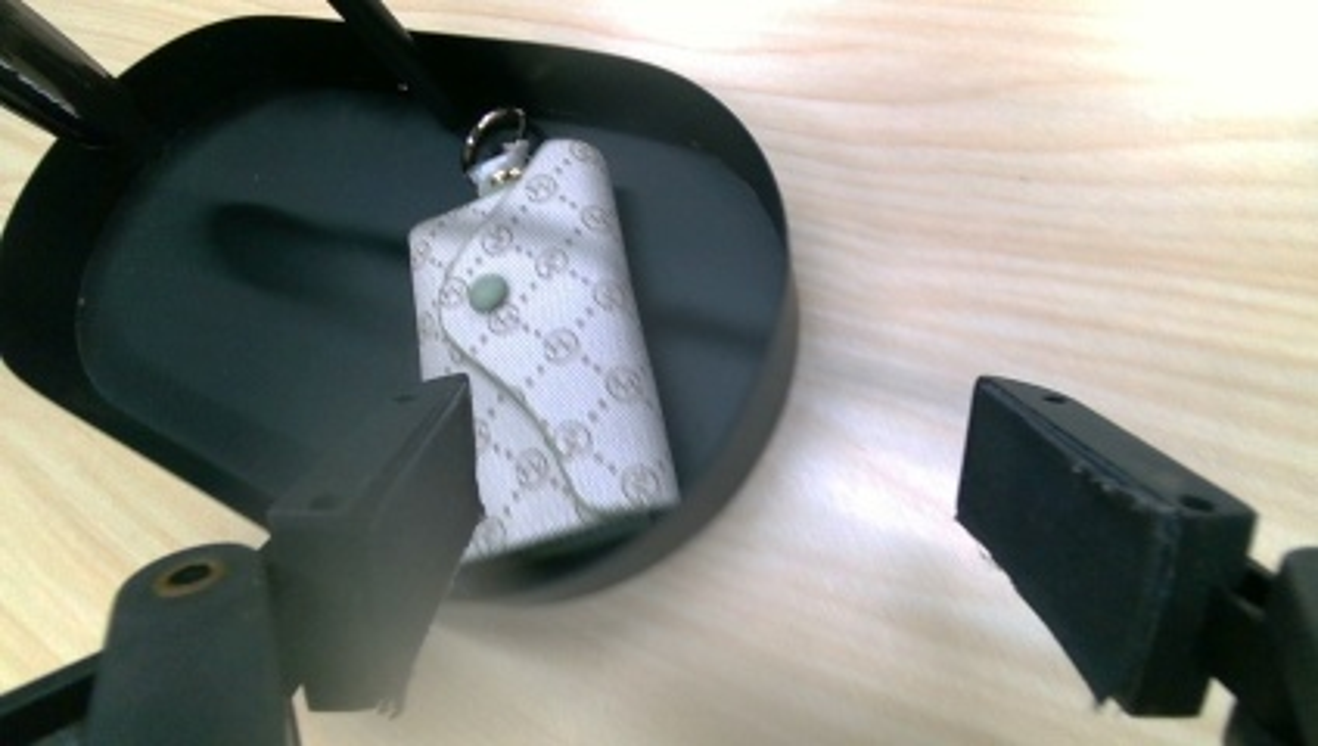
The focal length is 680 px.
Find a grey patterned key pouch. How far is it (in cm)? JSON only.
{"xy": [529, 321], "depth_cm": 16.6}
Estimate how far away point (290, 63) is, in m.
0.265
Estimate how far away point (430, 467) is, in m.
0.080
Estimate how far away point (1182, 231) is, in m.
0.158
